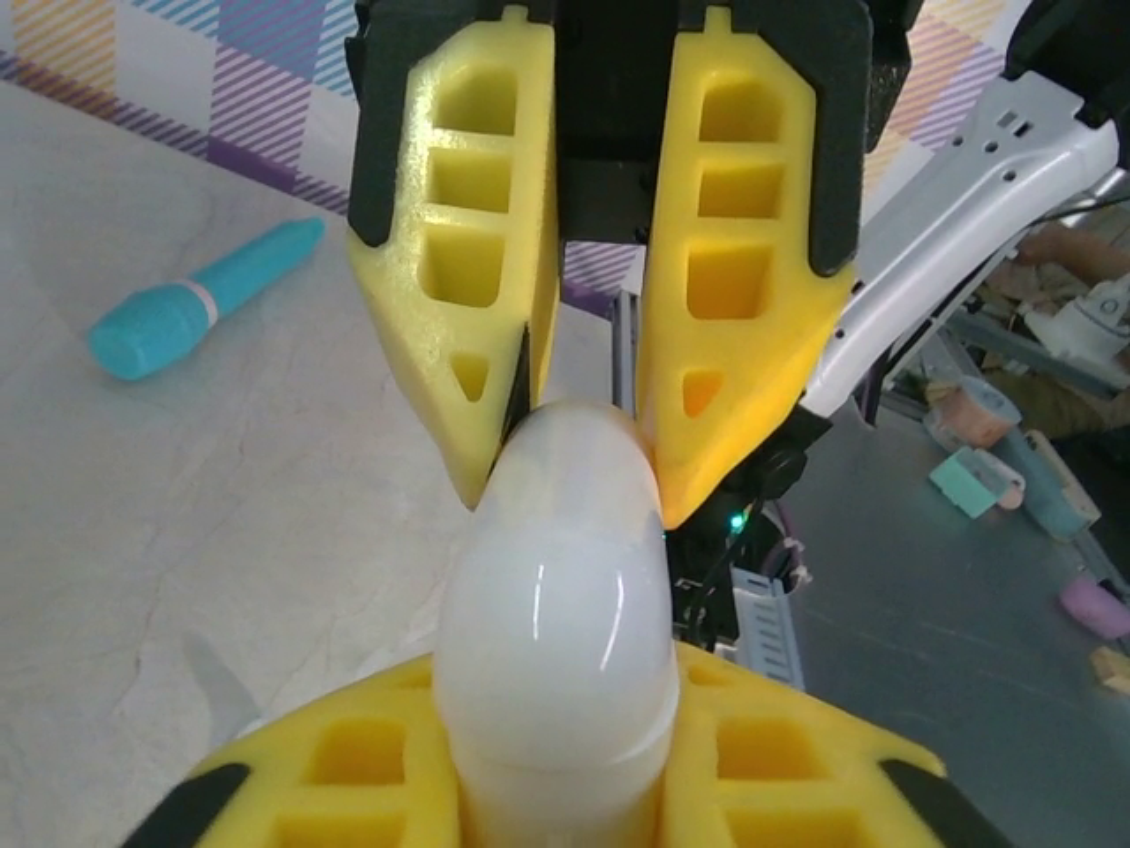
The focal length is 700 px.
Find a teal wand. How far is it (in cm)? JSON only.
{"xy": [202, 297], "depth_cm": 43.5}
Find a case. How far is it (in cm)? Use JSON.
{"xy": [557, 601], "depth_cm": 5.7}
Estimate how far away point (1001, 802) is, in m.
0.450
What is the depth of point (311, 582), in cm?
37.0
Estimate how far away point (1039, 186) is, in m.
0.339
